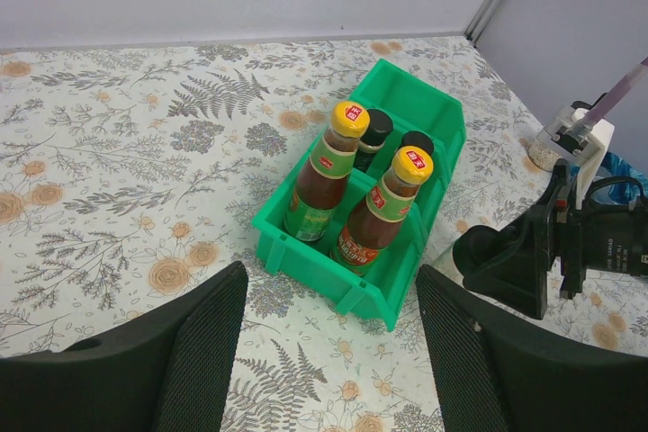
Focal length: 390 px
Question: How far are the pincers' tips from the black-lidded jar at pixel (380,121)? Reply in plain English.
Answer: Right now, the black-lidded jar at pixel (380,121) is 13.6 inches from the gripper tips.

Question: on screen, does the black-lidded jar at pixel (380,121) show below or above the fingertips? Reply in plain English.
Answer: In the photo, the black-lidded jar at pixel (380,121) is above the fingertips.

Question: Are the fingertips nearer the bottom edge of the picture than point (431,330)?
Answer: No.

